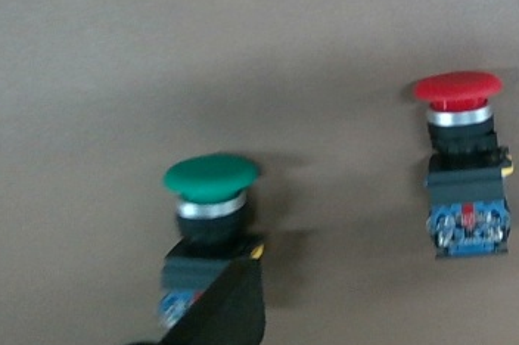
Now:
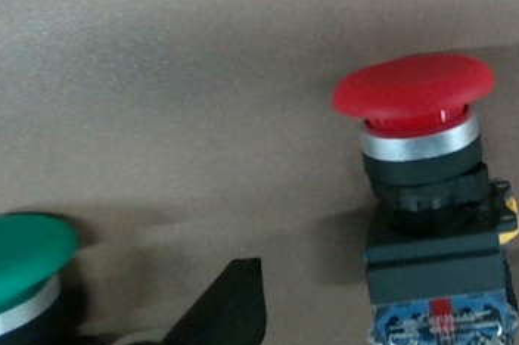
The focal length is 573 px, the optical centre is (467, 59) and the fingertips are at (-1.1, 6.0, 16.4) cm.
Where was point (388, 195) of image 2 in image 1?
[441, 144]
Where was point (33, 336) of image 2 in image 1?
[232, 223]
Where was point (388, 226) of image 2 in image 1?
[440, 161]
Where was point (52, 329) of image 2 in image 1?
[238, 223]
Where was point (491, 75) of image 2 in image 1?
[500, 83]
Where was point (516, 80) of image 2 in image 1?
[514, 88]
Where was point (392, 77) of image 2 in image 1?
[444, 81]
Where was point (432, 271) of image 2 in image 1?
[463, 188]
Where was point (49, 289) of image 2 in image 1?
[242, 196]
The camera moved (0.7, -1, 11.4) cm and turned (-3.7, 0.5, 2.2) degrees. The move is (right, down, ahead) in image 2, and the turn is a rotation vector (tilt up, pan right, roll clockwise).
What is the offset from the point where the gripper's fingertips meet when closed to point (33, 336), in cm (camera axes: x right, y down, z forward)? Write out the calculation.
Same point in image 1: (232, 223)
Lens distortion: small
Corrected for the turn = (232, 223) rotated by (3.7, -0.5, -2.2) degrees = (236, 193)
Parallax in x = 236 - 33 = 203 px
Pixels from centre = 236 - 467 = -231 px
Depth = (focal length · move right - pixels from centre · move ahead) / parallax = (573 · 0.7 - (-231) · 11.4) / 203 = (401.1 - (-2633.4)) / 203 = 3034.5 / 203 = 14.9 cm
Right of the camera ≈ -11.4 cm
Down from the camera ≈ 7.3 cm
From the fingertips = (right, down, depth) - fingertips = (-11.4, 7.3, 14.9) - (-1.1, 6.0, 16.4) = (-10.3, 1.3, -1.5) cm
Between the fingers? no
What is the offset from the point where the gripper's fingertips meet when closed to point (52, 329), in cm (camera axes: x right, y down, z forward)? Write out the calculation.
Same point in image 1: (238, 223)
Lens distortion: small
Corrected for the turn = (238, 223) rotated by (3.7, -0.5, -2.2) degrees = (242, 193)
Parallax in x = 242 - 52 = 190 px
Pixels from centre = 242 - 467 = -225 px
Depth = (focal length · move right - pixels from centre · move ahead) / parallax = (573 · 0.7 - (-225) · 11.4) / 190 = (401.1 - (-2565)) / 190 = 2966.1 / 190 = 15.6 cm
Right of the camera ≈ -11.5 cm
Down from the camera ≈ 7.4 cm
From the fingertips = (right, down, depth) - fingertips = (-11.5, 7.4, 15.6) - (-1.1, 6.0, 16.4) = (-10.4, 1.4, -0.8) cm
Between the fingers? no
